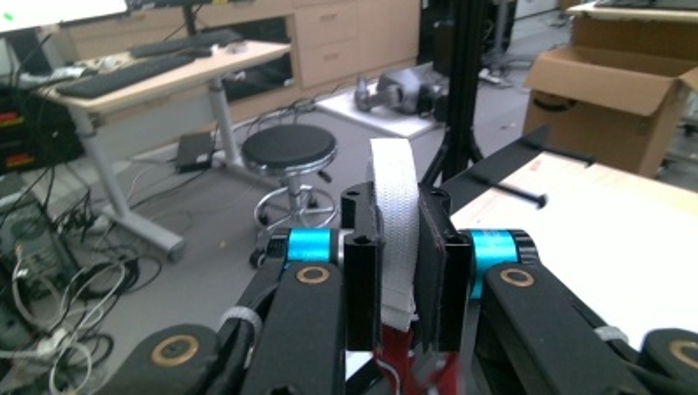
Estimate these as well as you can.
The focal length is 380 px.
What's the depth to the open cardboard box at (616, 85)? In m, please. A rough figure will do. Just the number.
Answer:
1.4
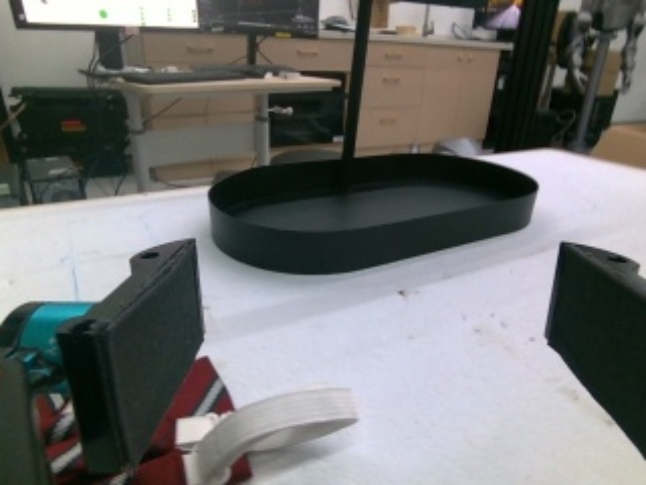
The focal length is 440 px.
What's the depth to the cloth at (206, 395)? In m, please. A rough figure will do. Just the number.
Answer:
0.2
